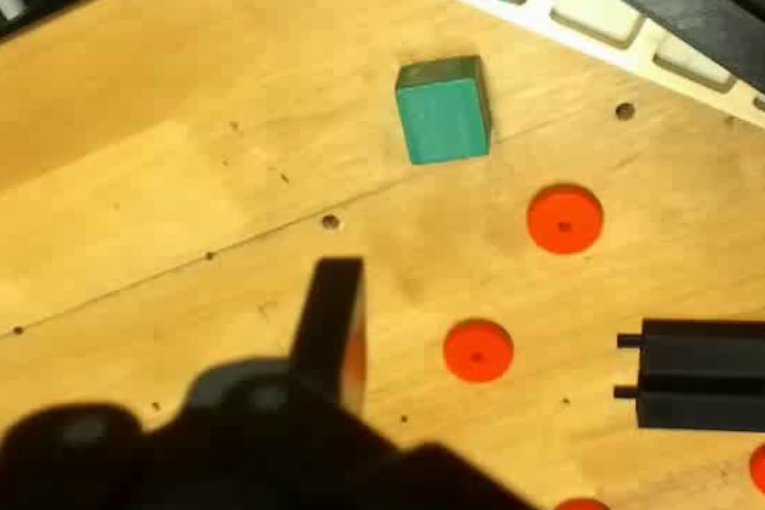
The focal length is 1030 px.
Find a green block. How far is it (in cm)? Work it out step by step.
Pixel: (443, 110)
Opposite edges: (435, 61), (451, 159)
Apparent size = √((451 - 435)² + (159 - 61)²) = 99 px
Actual size ≈ 4.6 cm
Distance = focal length × actual size / apparent size = 1030 × 4.6 / 99 = 47.9 cm
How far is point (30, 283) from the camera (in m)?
0.58
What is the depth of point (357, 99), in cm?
50.5
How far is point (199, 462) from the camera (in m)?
0.11
